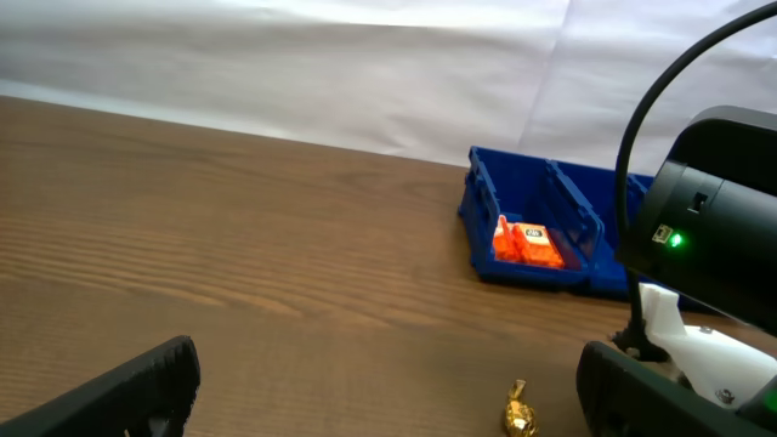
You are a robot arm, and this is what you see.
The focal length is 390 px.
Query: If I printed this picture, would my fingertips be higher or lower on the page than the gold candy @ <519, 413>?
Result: higher
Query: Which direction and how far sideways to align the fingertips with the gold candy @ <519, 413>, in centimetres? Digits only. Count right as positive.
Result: +8.5
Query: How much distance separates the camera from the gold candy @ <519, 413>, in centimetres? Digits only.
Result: 26.0
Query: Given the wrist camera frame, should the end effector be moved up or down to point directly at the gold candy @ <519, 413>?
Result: down
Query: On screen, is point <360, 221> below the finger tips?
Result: no
